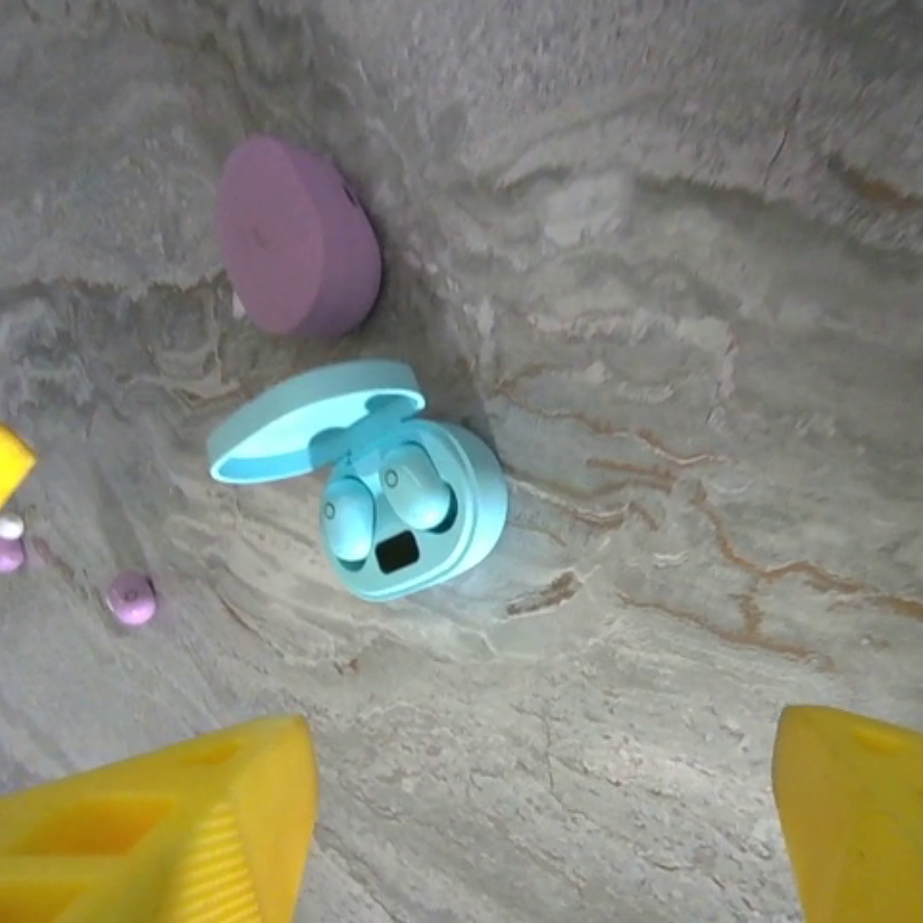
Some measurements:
In which direction, right or left, would the pink charging case at (297, 239) travel across the frame if it were taken away from the middle?
A) right B) left
B)
Suppose a robot drags the pink charging case at (297, 239) a little to the left. Relative to the image, is that toward the centre or away from the centre?
A) toward the centre B) away from the centre
B)
